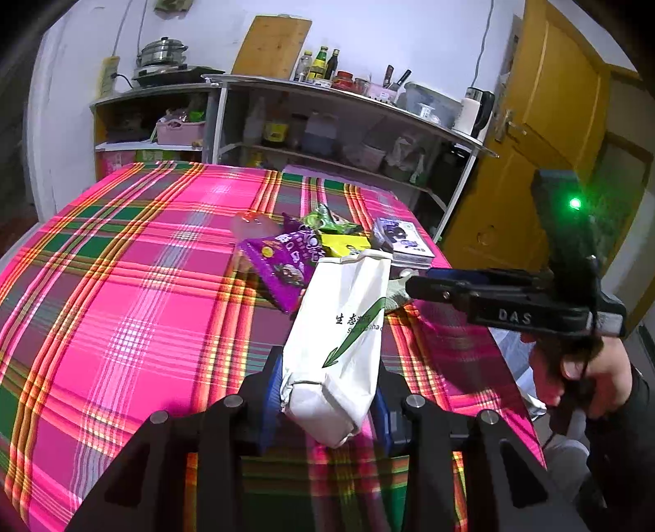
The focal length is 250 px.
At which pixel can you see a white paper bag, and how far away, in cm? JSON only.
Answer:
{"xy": [341, 328], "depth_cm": 10.9}

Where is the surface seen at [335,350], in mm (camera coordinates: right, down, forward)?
(4, 35, 102)

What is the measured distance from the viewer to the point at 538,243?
1155mm

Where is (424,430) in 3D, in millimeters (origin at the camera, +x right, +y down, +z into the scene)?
(30, 49, 61)

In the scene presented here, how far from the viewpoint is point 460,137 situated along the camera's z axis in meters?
0.790

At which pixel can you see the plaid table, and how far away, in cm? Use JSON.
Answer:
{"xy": [122, 287], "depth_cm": 15.9}

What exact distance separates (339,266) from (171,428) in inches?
4.36

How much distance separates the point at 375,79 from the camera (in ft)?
3.368

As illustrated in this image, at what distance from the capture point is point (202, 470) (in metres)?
0.043

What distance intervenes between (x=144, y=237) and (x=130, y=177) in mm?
233

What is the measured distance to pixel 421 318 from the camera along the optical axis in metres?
0.222

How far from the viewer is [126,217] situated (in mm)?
235

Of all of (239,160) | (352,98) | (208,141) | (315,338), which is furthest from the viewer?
(239,160)

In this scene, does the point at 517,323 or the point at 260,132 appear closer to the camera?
the point at 517,323

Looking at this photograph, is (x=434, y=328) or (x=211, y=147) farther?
(x=211, y=147)

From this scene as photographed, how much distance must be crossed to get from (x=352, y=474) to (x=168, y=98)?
1332 mm

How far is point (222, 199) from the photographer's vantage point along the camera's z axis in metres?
0.317

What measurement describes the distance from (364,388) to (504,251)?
151.3 centimetres

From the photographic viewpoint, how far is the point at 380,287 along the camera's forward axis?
115mm
